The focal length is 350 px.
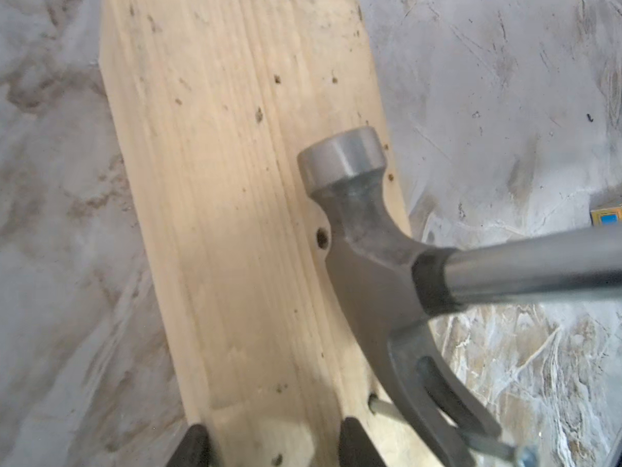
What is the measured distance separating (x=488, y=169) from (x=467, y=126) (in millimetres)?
28

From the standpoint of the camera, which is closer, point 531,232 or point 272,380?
point 272,380

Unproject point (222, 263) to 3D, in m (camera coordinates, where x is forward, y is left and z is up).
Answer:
(0.084, 0.023, -0.007)

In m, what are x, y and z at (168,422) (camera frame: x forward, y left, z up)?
(0.106, 0.046, -0.058)

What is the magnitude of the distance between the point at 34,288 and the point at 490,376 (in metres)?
0.217

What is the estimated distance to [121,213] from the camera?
10.5 centimetres

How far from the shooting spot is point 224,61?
93mm

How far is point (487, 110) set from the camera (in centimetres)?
22.7

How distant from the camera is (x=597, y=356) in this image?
0.271 metres

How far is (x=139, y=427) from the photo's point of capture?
102 millimetres

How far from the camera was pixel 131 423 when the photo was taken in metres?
0.101

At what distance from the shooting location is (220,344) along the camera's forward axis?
3.18 inches

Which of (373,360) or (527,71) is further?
(527,71)

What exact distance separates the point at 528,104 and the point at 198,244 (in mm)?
257

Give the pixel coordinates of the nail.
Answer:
(496, 444)

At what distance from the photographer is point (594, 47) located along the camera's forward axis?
323mm

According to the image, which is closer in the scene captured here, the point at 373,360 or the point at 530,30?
the point at 373,360

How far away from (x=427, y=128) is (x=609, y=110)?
23.5 cm
